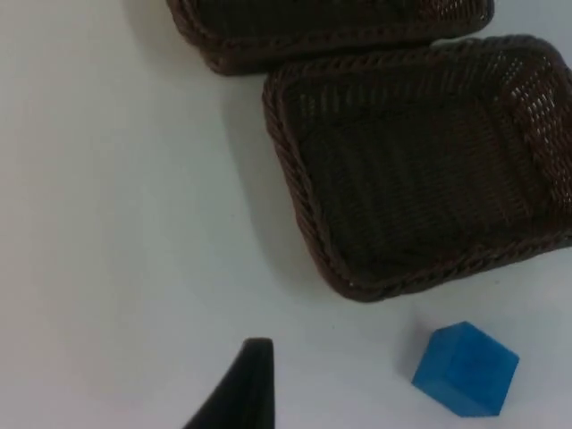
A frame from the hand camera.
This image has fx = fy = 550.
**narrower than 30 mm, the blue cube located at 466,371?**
No

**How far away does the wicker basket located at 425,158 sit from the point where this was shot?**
493 mm

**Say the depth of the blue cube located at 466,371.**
392 mm

